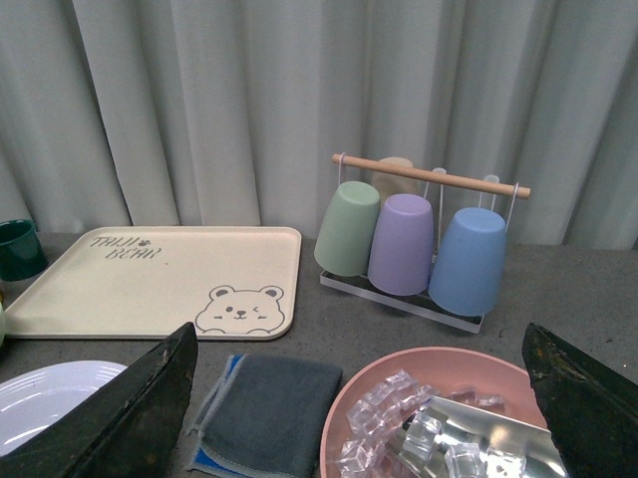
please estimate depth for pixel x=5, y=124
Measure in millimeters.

Roughly 624 millimeters from the viewpoint.

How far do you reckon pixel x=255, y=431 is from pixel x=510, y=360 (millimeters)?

Roughly 301 millimeters in a straight line.

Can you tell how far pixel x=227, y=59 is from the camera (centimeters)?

Its depth is about 55.2 centimeters.

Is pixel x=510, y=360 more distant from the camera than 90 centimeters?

no

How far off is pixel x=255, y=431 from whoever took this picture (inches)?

14.5 inches, roughly.

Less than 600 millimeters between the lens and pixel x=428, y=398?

yes

